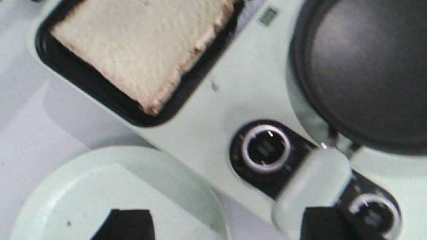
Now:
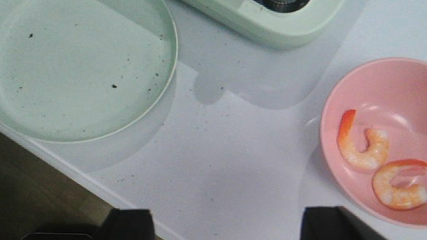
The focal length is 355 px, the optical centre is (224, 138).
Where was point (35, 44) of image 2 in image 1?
[73, 234]
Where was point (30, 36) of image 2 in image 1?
[69, 224]
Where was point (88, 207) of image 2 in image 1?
hidden
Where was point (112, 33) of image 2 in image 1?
[157, 220]
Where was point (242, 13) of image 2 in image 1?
out of view
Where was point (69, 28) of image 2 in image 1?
hidden
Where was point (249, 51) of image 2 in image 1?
hidden
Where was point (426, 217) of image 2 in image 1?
out of view
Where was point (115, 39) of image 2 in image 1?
[160, 228]
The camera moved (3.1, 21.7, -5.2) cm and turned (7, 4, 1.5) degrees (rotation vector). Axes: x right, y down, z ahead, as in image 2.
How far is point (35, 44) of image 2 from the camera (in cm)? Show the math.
In image 1: (73, 234)
Lens distortion: small
Without the rotation = (73, 234) rotated by (-7, -4, -1.5) degrees = (39, 291)
Disparity in y = 291 − 44 = 247 px
Pixels from centre = 291 − 138 = 153 px
Depth = (focal length × move down − pixels from centre × move ahead) ÷ disparity = (355 × 21.7 − 153 × (-5.2)) ÷ 247 = (7703.5 − (-795.6)) ÷ 247 = 8499.1 ÷ 247 = 34.4 cm
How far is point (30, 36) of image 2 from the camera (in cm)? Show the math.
In image 1: (69, 224)
Lens distortion: small
Without the rotation = (69, 224) rotated by (-7, -4, -1.5) degrees = (35, 280)
Disparity in y = 280 − 36 = 244 px
Pixels from centre = 280 − 138 = 142 px
Depth = (focal length × move down − pixels from centre × move ahead) ÷ disparity = (355 × 21.7 − 142 × (-5.2)) ÷ 244 = (7703.5 − (-738.4)) ÷ 244 = 8441.9 ÷ 244 = 34.6 cm
